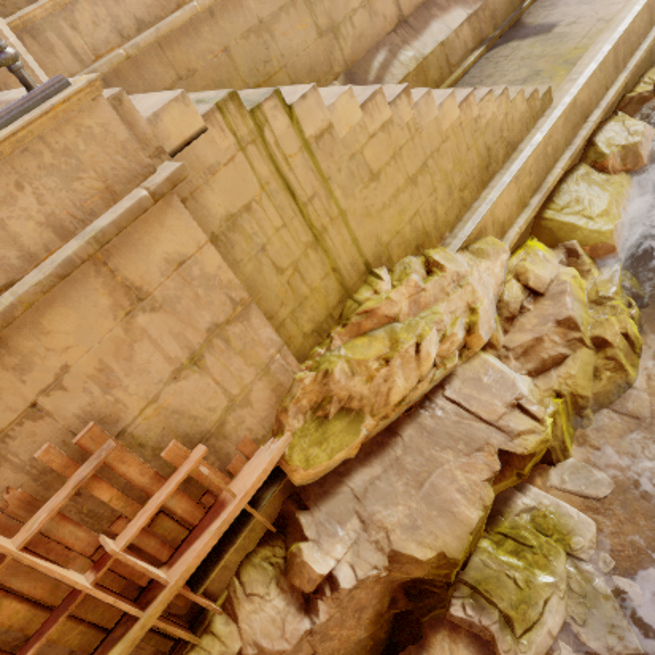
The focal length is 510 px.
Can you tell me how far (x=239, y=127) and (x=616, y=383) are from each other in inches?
184

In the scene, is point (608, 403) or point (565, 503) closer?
point (565, 503)

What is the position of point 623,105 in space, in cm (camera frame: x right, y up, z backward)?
(505, 379, -817)

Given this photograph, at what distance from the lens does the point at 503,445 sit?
4.83 metres

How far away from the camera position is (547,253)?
6.63 m

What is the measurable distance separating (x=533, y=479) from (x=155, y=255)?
4.19m

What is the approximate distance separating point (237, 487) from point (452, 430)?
208 cm

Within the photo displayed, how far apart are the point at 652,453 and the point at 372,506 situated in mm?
2845

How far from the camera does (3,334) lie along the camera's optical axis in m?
3.01

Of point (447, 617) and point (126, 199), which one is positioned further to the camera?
point (447, 617)

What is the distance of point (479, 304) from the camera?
5.55 meters

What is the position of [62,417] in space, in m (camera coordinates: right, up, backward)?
(-1.68, -0.55, -3.37)

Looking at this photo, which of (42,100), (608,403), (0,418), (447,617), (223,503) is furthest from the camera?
(608,403)

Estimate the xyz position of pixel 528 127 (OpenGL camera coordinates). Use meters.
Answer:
(2.75, 2.74, -6.63)

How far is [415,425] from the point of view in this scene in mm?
5078

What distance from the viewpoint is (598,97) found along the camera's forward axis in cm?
755

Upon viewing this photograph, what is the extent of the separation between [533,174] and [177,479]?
5762mm

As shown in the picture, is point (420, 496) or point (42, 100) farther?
point (420, 496)

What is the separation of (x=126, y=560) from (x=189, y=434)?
0.92 m

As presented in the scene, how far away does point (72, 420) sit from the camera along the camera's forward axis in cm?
342

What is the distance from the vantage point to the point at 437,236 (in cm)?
580

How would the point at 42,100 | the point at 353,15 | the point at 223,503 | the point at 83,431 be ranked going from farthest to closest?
the point at 353,15 → the point at 223,503 → the point at 83,431 → the point at 42,100

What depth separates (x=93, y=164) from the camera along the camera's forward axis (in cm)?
305
